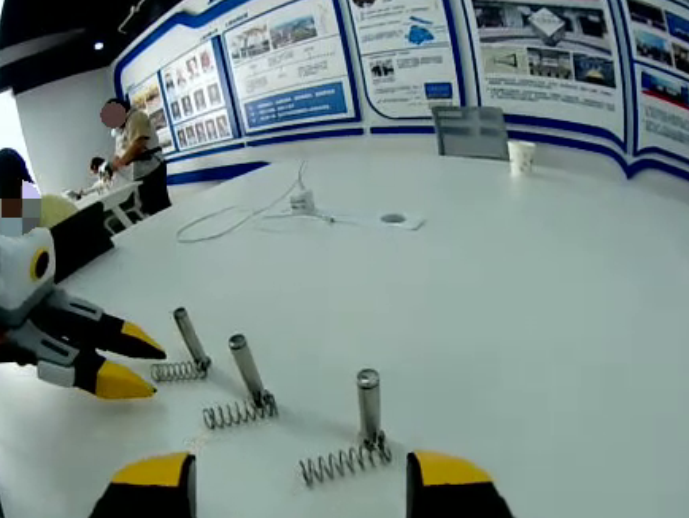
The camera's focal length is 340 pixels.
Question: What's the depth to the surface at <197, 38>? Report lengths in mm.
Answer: approx. 2510mm

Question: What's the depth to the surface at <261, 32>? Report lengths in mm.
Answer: approx. 2221mm

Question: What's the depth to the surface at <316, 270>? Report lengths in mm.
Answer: approx. 393mm

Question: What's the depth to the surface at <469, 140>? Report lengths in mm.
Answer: approx. 1675mm

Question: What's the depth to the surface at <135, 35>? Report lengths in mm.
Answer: approx. 2819mm

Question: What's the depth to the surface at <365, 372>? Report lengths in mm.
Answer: approx. 160mm

